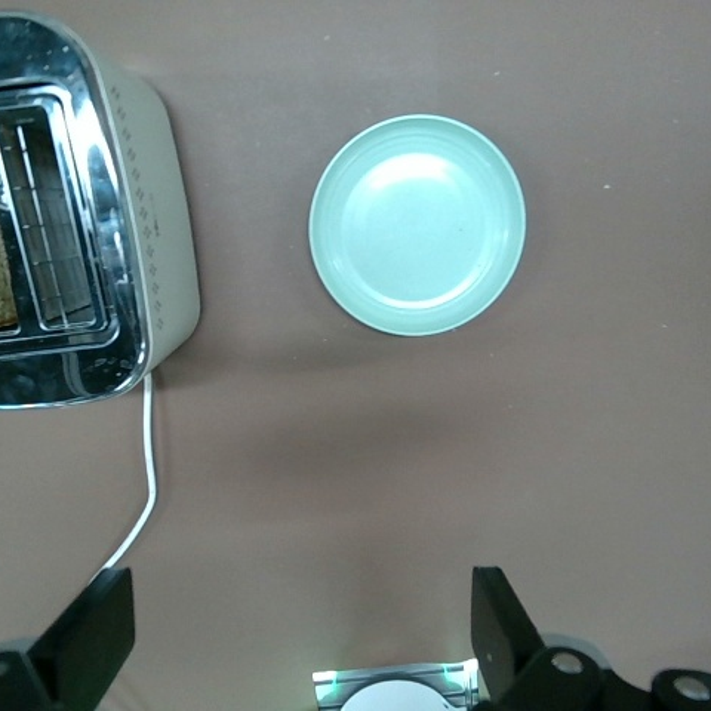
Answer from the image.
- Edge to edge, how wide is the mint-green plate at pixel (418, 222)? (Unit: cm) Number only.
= 19.9
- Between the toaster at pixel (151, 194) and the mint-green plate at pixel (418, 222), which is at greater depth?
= mint-green plate
